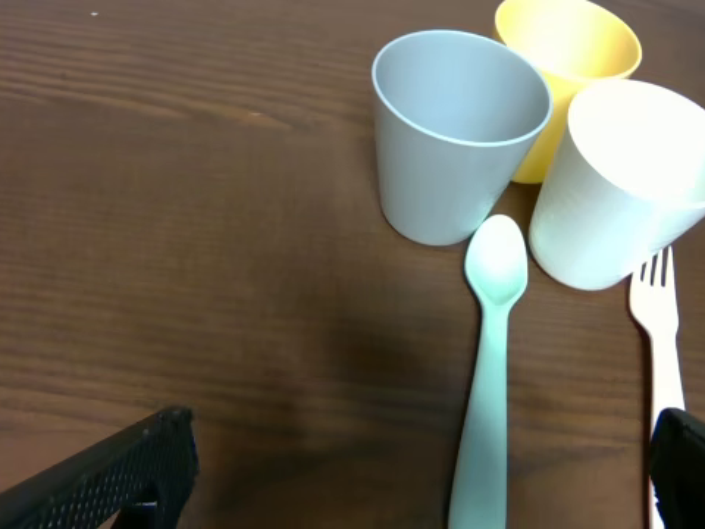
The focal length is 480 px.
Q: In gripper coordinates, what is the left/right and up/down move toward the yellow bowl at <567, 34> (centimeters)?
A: Right by 8.5 cm; up by 7.1 cm.
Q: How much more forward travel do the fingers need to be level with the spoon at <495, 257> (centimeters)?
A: 15.2 cm.
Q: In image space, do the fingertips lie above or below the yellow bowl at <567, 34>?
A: Below.
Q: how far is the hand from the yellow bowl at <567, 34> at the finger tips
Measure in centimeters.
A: 24.9 cm.
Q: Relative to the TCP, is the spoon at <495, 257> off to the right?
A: Yes.
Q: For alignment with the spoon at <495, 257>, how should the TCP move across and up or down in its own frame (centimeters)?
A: Right by 4.2 cm; down by 3.3 cm.
